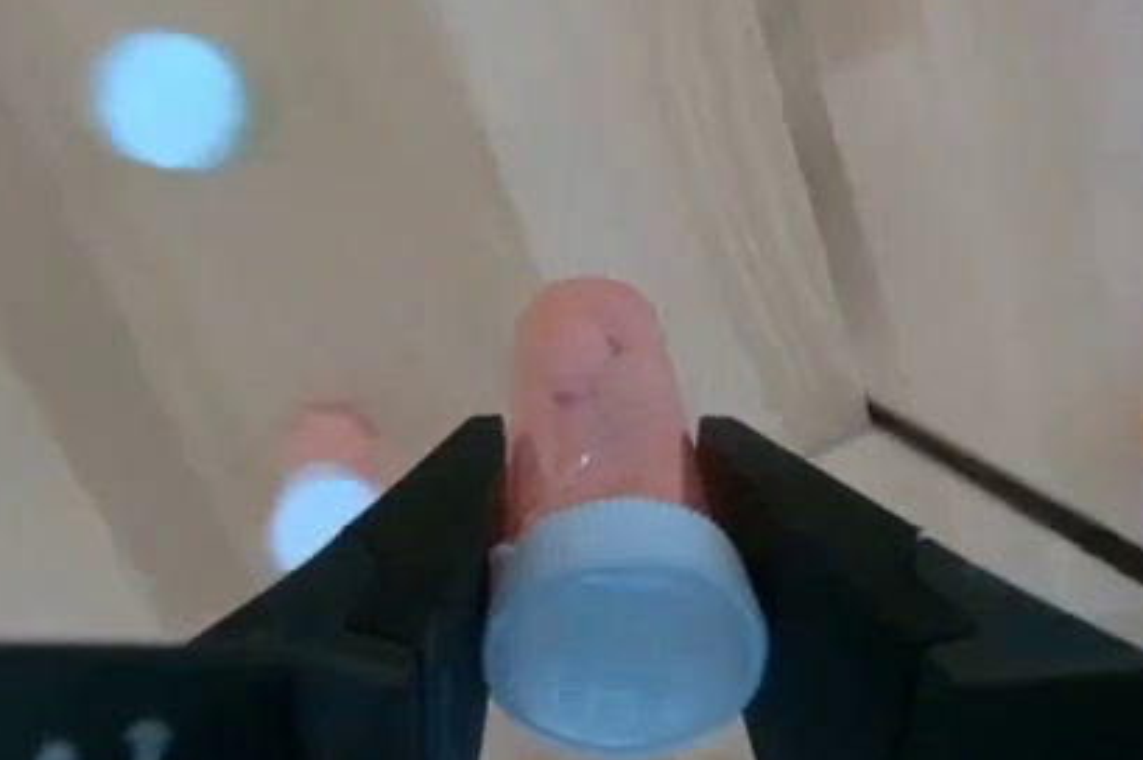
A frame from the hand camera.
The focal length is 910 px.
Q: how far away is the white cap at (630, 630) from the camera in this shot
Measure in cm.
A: Depth: 7.8 centimetres.
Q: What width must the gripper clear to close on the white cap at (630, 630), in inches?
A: About 0.9 inches, judging by the image.
